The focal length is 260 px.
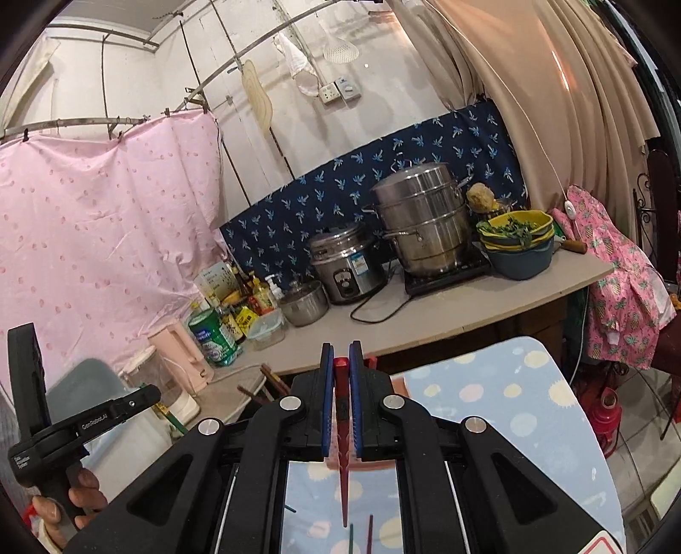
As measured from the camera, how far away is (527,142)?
2.302 feet

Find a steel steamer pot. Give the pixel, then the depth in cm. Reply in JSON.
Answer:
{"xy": [419, 222], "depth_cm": 71.2}

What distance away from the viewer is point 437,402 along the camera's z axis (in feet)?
1.463

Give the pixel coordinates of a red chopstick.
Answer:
(341, 452)

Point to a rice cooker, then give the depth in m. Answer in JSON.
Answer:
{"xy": [345, 264], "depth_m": 0.908}

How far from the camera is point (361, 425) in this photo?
7.0 centimetres

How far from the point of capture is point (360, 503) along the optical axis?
0.306 metres

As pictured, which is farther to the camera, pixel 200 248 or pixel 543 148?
pixel 200 248

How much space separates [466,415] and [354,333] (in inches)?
17.21

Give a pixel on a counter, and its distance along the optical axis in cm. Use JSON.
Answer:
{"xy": [468, 307], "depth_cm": 63.1}

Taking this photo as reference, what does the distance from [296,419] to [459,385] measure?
48.2 centimetres

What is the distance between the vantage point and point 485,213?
0.775 meters

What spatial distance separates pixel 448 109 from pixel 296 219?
0.891m

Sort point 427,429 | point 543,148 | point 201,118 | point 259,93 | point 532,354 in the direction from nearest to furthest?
point 427,429 → point 532,354 → point 543,148 → point 259,93 → point 201,118

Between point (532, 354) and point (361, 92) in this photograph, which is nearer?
point (532, 354)

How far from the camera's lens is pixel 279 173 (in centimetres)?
120.3

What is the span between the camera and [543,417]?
11.30 inches

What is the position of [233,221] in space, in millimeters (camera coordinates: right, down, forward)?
(-550, -329, 1237)

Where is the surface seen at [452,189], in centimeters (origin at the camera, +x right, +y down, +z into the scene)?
(31.9, -28.0, 68.3)

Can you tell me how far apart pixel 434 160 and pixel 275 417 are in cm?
111.5

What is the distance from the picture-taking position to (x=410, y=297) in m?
0.819
